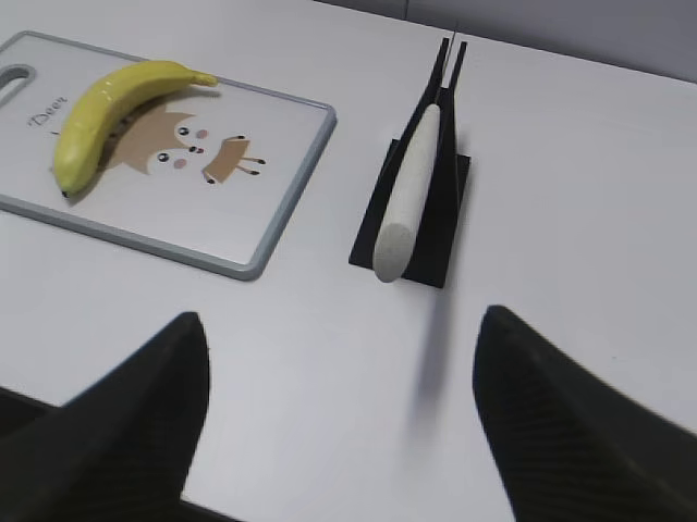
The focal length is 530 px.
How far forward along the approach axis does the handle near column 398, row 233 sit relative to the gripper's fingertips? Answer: I'd say 143 millimeters.
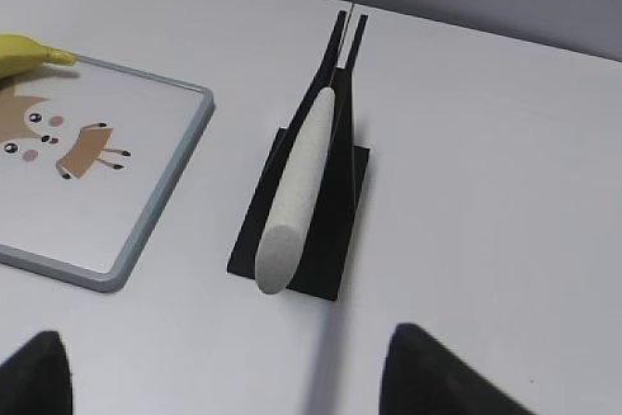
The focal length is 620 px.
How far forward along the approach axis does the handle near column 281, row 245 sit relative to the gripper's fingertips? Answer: I'd say 144 millimeters.
